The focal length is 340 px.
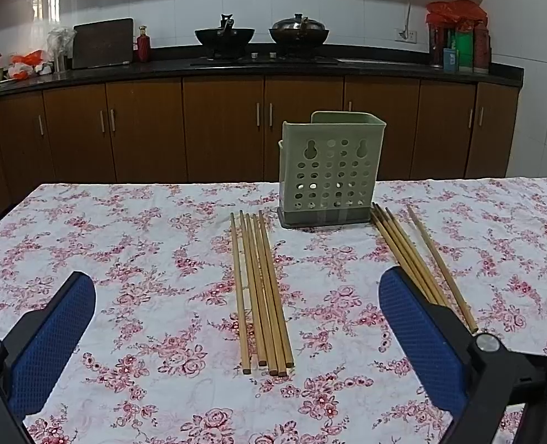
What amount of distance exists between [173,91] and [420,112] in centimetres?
123.7

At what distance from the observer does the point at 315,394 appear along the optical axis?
0.789 ft

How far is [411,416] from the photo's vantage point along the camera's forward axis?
0.22m

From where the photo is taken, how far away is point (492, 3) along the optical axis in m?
1.57

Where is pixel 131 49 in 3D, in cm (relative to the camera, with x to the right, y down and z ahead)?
(-85.1, -103.3, 175.3)

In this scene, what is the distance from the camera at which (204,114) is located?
4.943 feet

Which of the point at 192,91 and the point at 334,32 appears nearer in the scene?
the point at 192,91

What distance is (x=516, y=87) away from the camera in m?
1.55

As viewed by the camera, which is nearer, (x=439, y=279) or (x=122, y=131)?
(x=439, y=279)

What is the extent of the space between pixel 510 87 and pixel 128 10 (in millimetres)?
2385

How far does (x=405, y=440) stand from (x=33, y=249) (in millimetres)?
460

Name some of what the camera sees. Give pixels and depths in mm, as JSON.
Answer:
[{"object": "pale green perforated utensil holder", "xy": [330, 169], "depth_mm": 430}, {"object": "floral cloth", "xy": [139, 258], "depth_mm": 385}]

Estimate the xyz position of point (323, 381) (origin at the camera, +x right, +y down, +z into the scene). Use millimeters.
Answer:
(42, 128, 253)

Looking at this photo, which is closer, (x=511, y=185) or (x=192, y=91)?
(x=511, y=185)

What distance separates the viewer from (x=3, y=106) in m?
1.35

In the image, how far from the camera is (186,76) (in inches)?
55.69

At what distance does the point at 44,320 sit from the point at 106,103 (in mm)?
1639

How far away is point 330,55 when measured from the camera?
1.94 m
